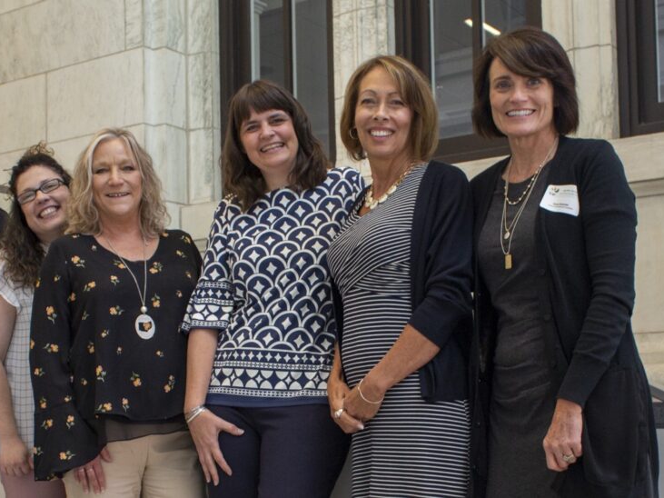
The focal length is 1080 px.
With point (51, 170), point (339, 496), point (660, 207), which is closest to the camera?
point (339, 496)

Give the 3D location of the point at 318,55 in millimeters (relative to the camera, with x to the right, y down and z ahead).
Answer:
(-89, -1259, 7077)

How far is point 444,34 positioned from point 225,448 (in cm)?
417

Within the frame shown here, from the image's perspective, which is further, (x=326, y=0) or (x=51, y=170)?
(x=326, y=0)

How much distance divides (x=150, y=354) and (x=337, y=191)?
73cm

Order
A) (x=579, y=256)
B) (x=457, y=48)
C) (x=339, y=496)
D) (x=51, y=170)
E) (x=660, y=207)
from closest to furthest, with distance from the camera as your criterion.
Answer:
(x=579, y=256) < (x=339, y=496) < (x=51, y=170) < (x=660, y=207) < (x=457, y=48)

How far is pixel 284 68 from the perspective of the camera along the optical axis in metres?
7.20

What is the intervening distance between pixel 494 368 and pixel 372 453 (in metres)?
0.38

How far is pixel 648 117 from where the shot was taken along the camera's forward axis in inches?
227

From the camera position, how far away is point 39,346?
3.14 metres

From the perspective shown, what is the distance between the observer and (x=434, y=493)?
8.73 feet

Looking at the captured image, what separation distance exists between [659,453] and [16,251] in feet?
6.84

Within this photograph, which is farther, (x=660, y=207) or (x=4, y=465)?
(x=660, y=207)

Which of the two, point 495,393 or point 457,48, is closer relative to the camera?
point 495,393

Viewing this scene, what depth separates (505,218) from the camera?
2721 millimetres

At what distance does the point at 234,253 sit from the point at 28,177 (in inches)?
35.3

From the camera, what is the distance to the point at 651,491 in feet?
8.17

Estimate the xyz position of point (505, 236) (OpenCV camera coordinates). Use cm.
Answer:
(42, -3, 268)

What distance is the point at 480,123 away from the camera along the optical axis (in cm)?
294

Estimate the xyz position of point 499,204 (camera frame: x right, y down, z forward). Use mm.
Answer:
(425, -114, 2784)

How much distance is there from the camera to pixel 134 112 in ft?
23.6

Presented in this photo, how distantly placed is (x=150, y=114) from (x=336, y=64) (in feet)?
4.38

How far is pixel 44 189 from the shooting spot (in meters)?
3.57
